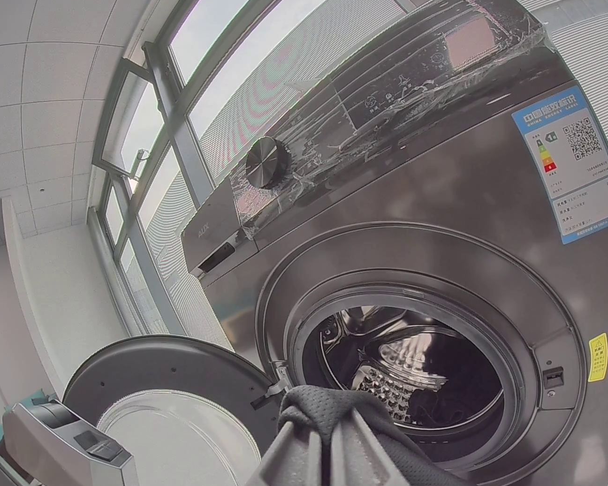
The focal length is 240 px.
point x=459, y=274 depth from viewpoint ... 19 cm.
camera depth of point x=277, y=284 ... 33 cm.
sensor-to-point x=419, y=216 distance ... 20 cm.
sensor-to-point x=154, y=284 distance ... 242 cm.
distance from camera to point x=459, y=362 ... 46 cm.
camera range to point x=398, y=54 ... 17 cm.
